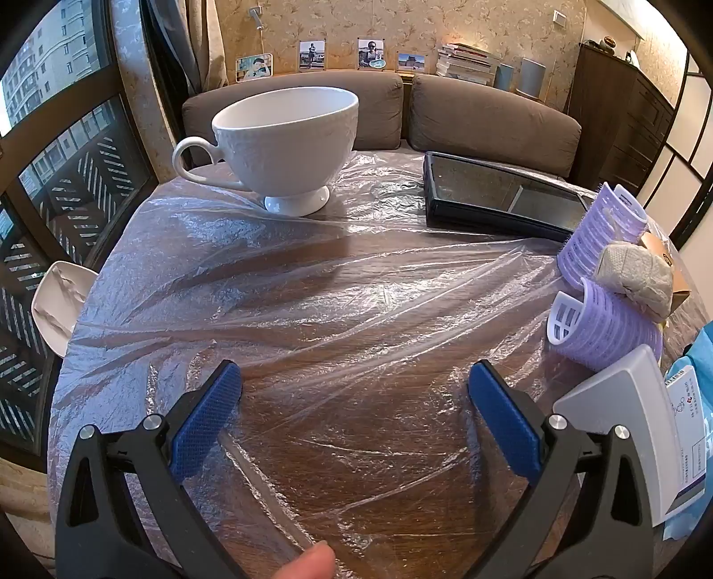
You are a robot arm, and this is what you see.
Query: What's the range from the camera to point 395,230 (millimeters)? Reply in plain English.
Result: Close to 161 millimeters.
Query: How far does the camera sit from point 197,417 (millimeters)? Reply in plain English.
Result: Its depth is about 69 millimeters.
Query: Could you check which is nearer to the camera, point 176,227 or point 374,171? Reply in plain English.
Result: Point 176,227 is in front.
Query: Camera-wise, point 542,92 or point 509,285, which is closer? Reply in plain English.
Result: Point 509,285, by the look of it.
Query: I need to know: is point 411,323 over 60 millimeters from the camera? (yes/no)
Result: yes
